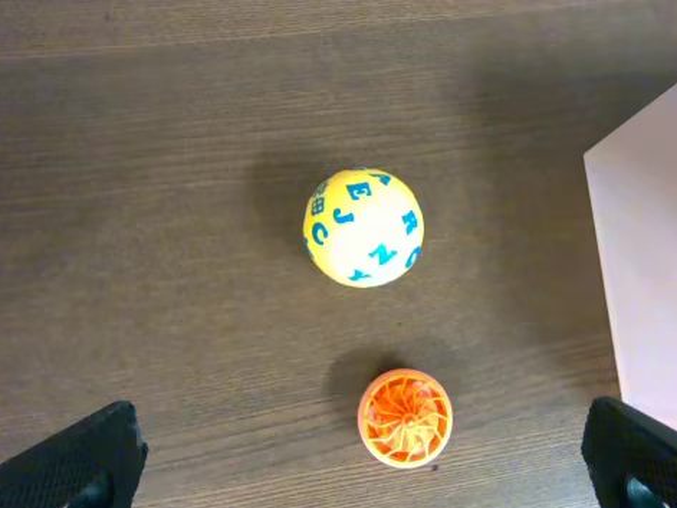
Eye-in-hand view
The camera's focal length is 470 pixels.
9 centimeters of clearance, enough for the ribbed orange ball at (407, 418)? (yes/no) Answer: yes
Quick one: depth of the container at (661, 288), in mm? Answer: Approximately 248 millimeters.
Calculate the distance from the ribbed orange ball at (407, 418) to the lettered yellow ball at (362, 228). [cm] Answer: Looks like 10.5 centimeters.
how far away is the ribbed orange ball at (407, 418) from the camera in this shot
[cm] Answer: About 25.0 centimeters.
